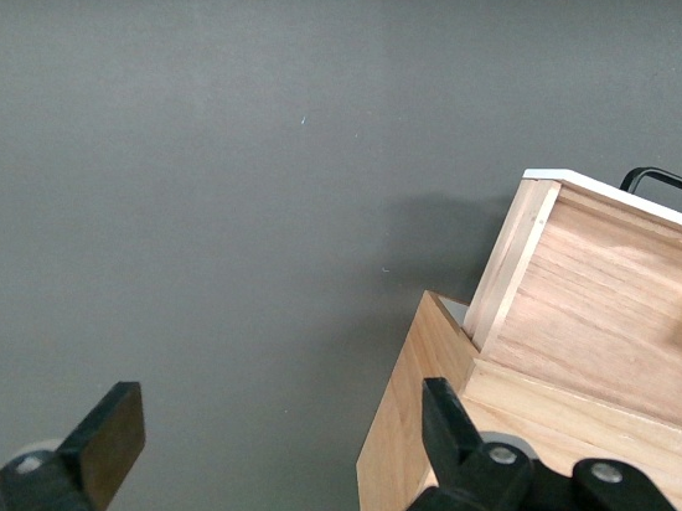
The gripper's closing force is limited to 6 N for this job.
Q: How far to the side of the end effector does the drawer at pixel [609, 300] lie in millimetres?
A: right by 295 mm
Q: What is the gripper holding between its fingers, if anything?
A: nothing
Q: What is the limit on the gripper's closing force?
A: The closing force is limited to 6 N.
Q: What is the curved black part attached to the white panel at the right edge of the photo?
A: handle
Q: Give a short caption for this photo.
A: Open gripper near a wooden drawer unit
